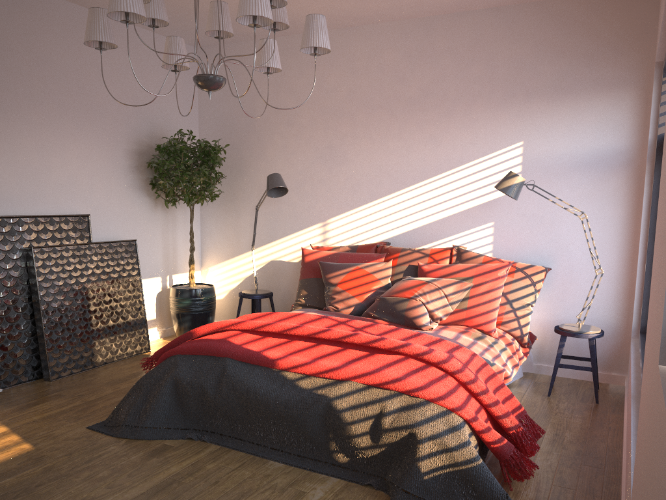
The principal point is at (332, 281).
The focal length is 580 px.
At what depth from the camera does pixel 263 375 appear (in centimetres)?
321

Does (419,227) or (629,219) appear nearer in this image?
(629,219)

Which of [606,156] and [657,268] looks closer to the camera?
[657,268]

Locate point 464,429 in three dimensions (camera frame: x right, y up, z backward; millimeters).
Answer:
(612, -689, -2690)

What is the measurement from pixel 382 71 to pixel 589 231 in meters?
2.25

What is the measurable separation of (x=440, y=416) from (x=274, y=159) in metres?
3.61

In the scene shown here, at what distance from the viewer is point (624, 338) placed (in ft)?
14.5

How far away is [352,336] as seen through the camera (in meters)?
3.23

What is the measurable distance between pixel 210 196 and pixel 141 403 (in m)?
2.49

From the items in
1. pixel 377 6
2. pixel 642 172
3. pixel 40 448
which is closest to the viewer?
pixel 40 448

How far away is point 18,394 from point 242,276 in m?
2.46

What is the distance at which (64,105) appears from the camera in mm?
4601

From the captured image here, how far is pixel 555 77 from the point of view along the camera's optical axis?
14.5 feet

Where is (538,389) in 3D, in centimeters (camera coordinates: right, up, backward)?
(154, -81, -432)

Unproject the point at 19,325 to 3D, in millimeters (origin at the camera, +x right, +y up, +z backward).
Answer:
(-2320, -321, -4257)

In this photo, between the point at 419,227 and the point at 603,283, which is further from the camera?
the point at 419,227

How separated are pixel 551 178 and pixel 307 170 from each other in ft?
7.20

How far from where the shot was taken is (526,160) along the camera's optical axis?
15.0 ft

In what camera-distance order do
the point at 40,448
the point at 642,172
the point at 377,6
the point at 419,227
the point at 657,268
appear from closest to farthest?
the point at 657,268
the point at 40,448
the point at 642,172
the point at 377,6
the point at 419,227

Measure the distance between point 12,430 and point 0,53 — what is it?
2.64 metres

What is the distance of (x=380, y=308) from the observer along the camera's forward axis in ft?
13.7

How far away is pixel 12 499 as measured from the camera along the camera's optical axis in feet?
8.70

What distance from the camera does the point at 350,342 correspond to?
3235mm
